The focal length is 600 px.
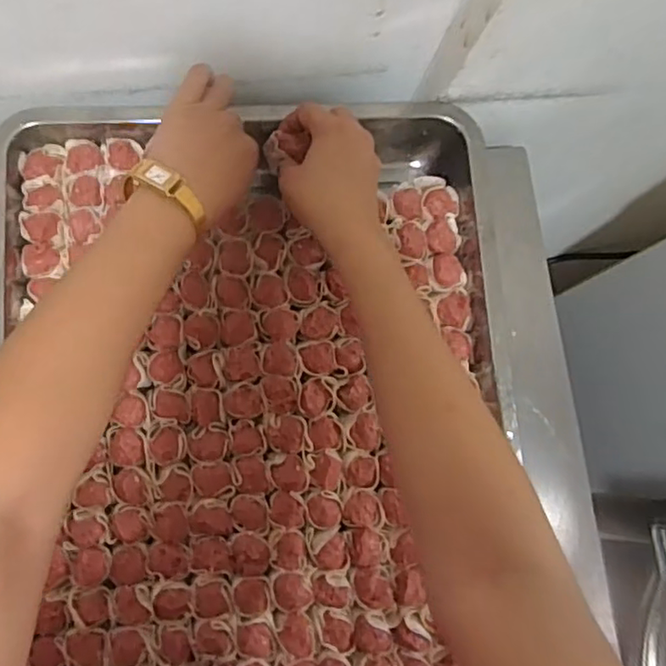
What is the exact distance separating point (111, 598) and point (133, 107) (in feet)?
1.252

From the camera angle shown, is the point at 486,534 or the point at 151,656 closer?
the point at 486,534

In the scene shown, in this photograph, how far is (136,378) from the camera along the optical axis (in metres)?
0.443

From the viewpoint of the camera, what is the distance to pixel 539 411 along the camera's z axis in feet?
1.756

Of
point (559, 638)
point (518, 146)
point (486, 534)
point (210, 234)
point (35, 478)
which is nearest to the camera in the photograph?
point (35, 478)

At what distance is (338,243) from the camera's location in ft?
1.319

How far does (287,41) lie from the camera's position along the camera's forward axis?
46.7 cm

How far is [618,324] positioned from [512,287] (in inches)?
11.45

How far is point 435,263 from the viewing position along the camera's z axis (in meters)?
0.504

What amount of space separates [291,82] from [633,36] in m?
0.250

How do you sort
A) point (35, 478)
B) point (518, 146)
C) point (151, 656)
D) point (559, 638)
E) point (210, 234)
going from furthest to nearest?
1. point (518, 146)
2. point (210, 234)
3. point (151, 656)
4. point (559, 638)
5. point (35, 478)

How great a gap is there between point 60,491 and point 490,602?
0.216 metres

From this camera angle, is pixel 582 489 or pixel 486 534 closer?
pixel 486 534

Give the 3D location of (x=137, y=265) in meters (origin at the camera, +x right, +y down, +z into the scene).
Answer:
(-0.110, -0.037, 0.324)

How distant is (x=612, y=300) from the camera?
2.551 ft

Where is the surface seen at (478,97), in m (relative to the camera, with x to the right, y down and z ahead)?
(0.111, -0.188, 0.530)

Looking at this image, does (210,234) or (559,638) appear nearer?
(559,638)

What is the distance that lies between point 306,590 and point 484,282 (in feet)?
0.896

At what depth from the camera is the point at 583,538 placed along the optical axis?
1.689 feet

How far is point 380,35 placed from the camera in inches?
18.94

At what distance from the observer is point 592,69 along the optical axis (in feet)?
1.727

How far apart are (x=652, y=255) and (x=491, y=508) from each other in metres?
0.503

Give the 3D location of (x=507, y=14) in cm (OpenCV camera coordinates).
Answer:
(10.9, -20.7, 43.6)
